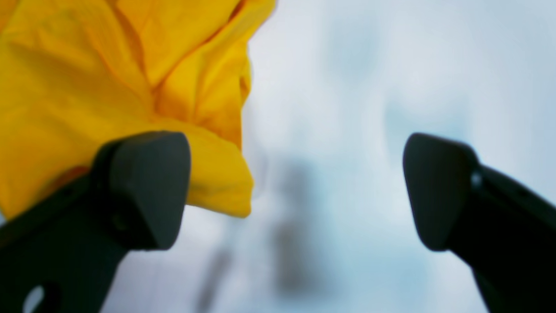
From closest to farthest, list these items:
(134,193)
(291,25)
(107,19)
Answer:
(134,193)
(107,19)
(291,25)

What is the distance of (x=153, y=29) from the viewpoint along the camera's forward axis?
7.43 inches

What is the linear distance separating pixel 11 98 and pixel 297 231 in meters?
0.174

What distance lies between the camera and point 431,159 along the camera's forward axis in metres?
0.075

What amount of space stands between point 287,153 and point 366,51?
0.109 metres

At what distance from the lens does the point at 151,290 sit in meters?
0.215

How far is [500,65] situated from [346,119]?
137mm

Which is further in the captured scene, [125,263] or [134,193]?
[125,263]

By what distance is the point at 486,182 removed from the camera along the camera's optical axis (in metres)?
0.058

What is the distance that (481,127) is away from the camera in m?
0.216

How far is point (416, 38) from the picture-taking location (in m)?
0.231

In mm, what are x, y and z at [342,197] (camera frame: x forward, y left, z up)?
(215, -51, -32)

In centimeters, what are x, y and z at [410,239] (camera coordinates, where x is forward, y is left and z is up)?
(20.7, -10.2, -6.4)

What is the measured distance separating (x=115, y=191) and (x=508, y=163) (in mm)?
264

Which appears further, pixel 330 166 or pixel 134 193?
pixel 330 166

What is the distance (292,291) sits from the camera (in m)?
0.207

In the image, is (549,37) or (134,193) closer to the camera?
(134,193)

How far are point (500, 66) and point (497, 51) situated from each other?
0.043ft

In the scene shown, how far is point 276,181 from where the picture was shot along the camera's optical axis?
22.1cm

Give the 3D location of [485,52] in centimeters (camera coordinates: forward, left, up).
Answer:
(22.6, -17.3, 8.7)

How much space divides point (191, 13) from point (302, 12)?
9.6 centimetres

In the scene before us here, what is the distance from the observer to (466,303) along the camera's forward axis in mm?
197

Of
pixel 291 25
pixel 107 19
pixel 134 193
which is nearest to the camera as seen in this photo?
pixel 134 193
